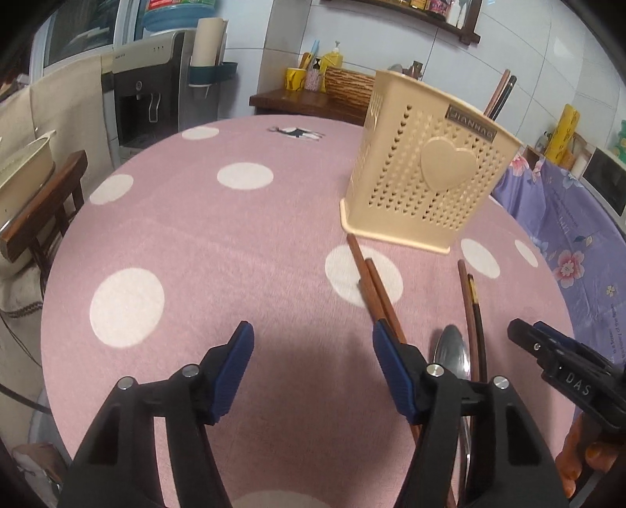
How far off is the metal spoon at x=450, y=352 from whoever took this picture (cm)? approx. 14.3 centimetres
Which sits closer to the camera, point x=278, y=466 or the beige perforated utensil holder at x=427, y=164, in this frame? point x=278, y=466
Report the depth value at the round table at x=196, y=242. Report lengths in cm. approx. 18.8 centimetres
At what distance from the camera does point x=322, y=102 appear (cm)? approx. 69.7 centimetres
Is point x=294, y=452 nearer to the point the photo was taken from than point x=380, y=380? Yes or no? yes
Find the depth of point x=118, y=299. Report lengths in cm. approx. 13.5 centimetres
Which one is less deep in the scene, point x=235, y=281 or point x=202, y=355? point x=202, y=355
